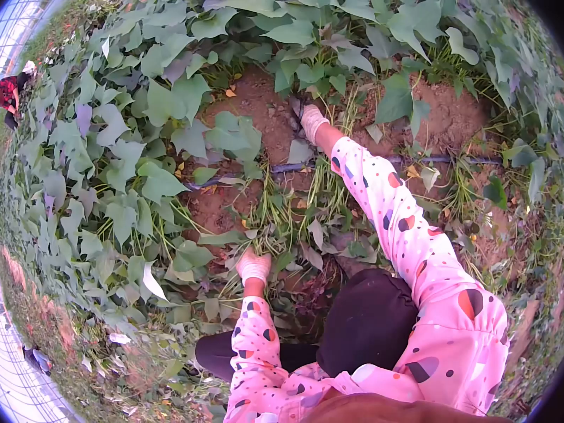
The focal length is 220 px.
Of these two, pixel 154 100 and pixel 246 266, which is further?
pixel 246 266

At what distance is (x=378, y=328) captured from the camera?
16.3 cm

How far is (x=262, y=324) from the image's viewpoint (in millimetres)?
437

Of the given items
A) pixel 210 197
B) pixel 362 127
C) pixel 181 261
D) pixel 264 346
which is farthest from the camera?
pixel 210 197

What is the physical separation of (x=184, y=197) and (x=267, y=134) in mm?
324

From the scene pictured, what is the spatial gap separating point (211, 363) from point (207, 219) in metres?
0.434

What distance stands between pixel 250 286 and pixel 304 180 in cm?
31.1

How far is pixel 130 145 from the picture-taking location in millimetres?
315

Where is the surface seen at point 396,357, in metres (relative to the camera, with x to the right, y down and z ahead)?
(0.104, 0.128, 0.140)

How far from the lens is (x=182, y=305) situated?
556 millimetres

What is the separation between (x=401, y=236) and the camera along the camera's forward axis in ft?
0.883

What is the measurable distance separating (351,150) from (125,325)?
0.845 m

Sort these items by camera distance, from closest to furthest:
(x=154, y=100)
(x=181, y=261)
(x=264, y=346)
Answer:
(x=154, y=100)
(x=264, y=346)
(x=181, y=261)

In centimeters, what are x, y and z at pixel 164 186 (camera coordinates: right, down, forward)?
(-21.5, -4.7, 35.5)

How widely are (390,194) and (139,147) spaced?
0.444m

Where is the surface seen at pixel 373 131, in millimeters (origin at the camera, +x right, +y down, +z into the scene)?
(250, -214, 521)

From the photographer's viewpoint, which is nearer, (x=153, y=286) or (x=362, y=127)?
(x=153, y=286)

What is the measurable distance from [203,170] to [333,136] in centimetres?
32.2

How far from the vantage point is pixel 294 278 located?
0.606m

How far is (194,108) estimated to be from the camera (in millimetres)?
308

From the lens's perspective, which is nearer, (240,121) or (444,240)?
(444,240)

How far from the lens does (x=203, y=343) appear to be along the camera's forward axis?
502mm

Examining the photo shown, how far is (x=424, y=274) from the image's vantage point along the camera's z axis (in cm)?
20.4
